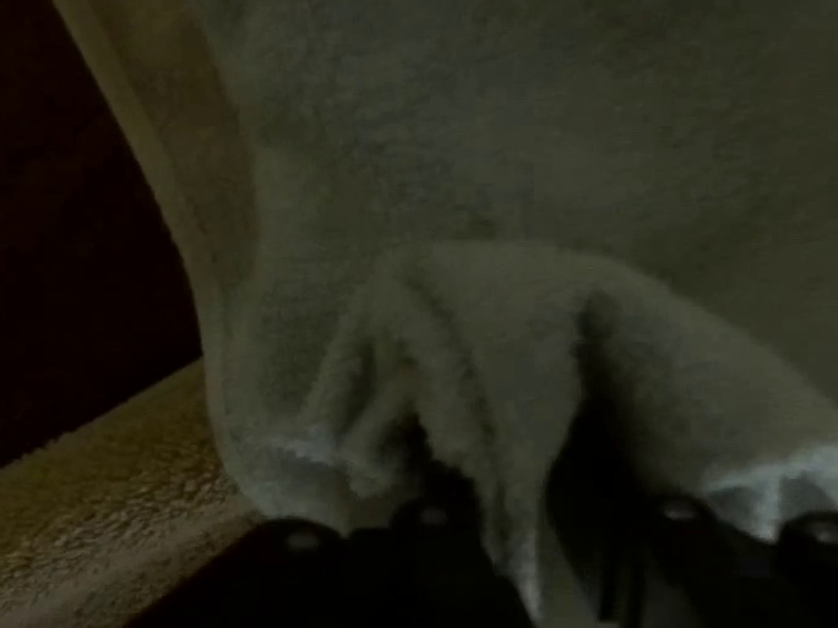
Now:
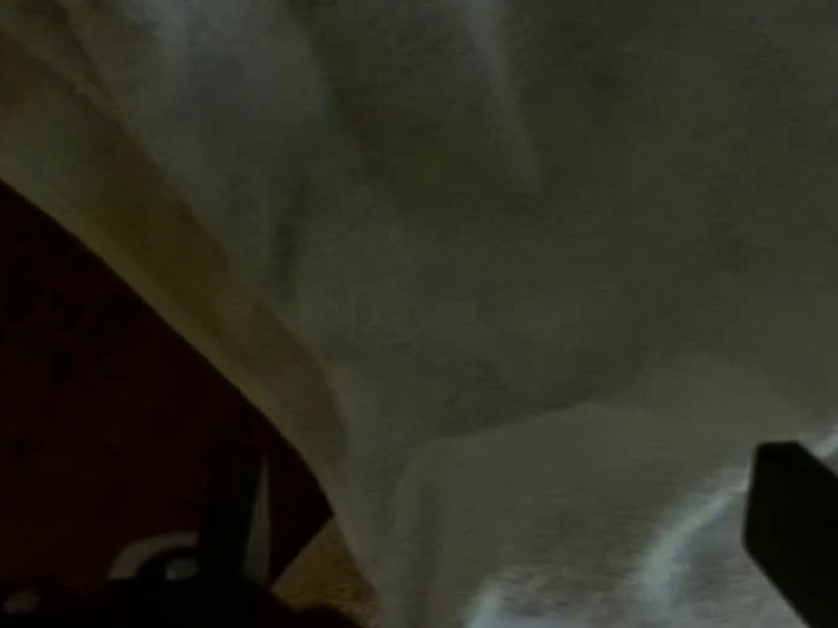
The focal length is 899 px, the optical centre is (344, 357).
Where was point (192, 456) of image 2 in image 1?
[38, 209]
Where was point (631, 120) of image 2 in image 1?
out of view
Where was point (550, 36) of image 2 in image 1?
out of view
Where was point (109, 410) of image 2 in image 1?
out of view
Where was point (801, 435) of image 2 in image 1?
out of view
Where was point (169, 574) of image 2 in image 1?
on the gripper
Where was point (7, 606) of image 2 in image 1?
on the gripper
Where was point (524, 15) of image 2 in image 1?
out of view
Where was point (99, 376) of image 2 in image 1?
out of view
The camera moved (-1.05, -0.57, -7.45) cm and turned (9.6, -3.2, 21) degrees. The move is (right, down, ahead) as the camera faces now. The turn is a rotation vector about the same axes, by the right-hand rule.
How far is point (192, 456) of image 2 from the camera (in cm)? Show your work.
Same point in image 1: (38, 209)
Lens distortion: small
With the camera's turn undone = (38, 209) rotated by (-9.6, 3.2, -21) degrees = (88, 466)
Disparity in x = 88 − 192 = -104 px
Pixels from centre = 88 − 344 = -256 px
Depth = (focal length × move right − pixels from centre × move ahead) / disparity = (899 × (-1.05) − (-256) × (-7.45)) / (-104) = (-943.95 − 1907.2) / (-104) = -2851.15 / (-104) = 27.4 cm
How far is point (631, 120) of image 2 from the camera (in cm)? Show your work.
Same point in image 1: out of view, so can't triangulate
Estimated depth ≈ 22.7 cm
